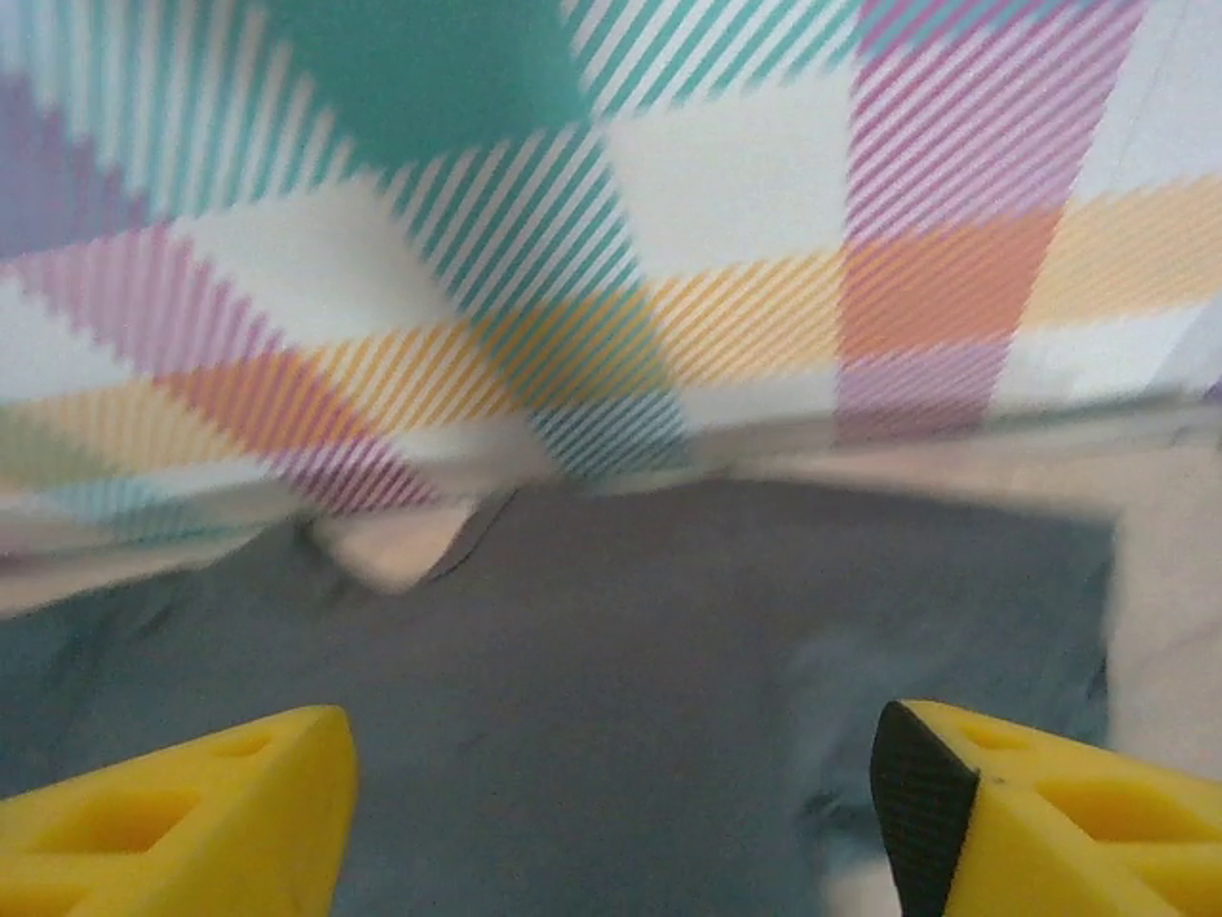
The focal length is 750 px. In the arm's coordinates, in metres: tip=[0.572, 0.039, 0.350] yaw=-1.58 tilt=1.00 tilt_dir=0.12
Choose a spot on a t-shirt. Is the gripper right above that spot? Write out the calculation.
T-shirt: at (613, 711)
Spot straight below the gripper: (739, 856)
Error right in the picture ~ -0.063 m
Error up in the picture ~ 0.072 m
Picture right, in the arm's axes = (cos(yaw), sin(yaw)) = (cos(-1.58), sin(-1.58)) = (-0.009, -1.000)
Picture up, in the arm's axes = (-sin(yaw), cos(yaw)) = (1.000, -0.009)
Move = error right * picture right + error up * picture up = -0.063 * (-0.009, -1.000) + 0.072 * (1.000, -0.009) = (0.073, 0.062) m
Target = tip + move = (0.572, 0.039) + (0.073, 0.062) = (0.645, 0.101) m
Length of the move = sqrt(0.073**2 + 0.062**2) = 0.096 m
Lined up (within 0.02 m)? 0.096 >= 0.02, so no
